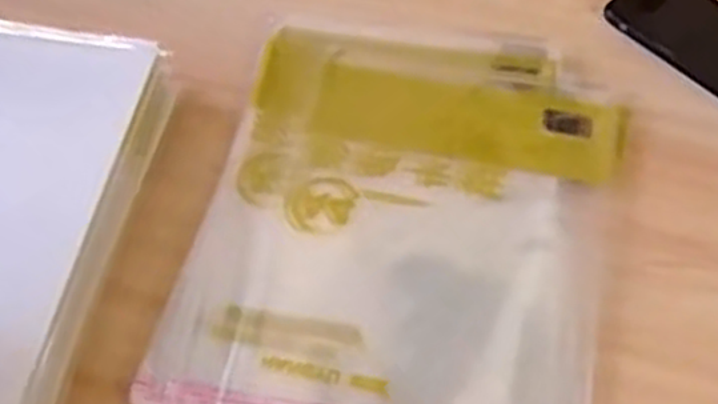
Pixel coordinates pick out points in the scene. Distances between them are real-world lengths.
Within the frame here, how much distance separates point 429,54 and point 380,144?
9.1 cm

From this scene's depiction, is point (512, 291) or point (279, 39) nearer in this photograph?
point (512, 291)

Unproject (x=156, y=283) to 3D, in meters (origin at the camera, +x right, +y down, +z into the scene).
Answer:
(-0.133, 0.053, 0.611)

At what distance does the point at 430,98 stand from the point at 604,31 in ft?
0.504

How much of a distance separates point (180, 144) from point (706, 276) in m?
0.368

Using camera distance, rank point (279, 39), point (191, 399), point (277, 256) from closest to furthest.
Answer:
point (191, 399) < point (277, 256) < point (279, 39)

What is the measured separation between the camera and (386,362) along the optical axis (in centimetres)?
58.3

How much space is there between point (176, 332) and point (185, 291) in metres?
0.029

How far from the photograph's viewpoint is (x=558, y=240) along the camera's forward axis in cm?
63.2

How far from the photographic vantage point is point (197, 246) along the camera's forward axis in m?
0.618

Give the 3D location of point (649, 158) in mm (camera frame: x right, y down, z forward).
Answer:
(203, -30, 673)

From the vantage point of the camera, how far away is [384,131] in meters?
0.682

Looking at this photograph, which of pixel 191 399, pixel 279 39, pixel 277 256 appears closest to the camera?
pixel 191 399

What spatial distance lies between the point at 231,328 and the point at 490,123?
241 mm

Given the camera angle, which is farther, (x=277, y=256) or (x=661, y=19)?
(x=661, y=19)

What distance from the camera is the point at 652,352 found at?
1.969ft

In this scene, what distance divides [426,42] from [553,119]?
0.374ft

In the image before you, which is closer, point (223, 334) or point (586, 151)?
point (223, 334)

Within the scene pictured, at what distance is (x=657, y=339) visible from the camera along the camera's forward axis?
23.82 inches

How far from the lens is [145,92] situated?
0.636 metres

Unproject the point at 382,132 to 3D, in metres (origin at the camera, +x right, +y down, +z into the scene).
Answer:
(0.017, -0.049, 0.681)

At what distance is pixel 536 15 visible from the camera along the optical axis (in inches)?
29.17

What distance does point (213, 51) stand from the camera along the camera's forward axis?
71.9cm
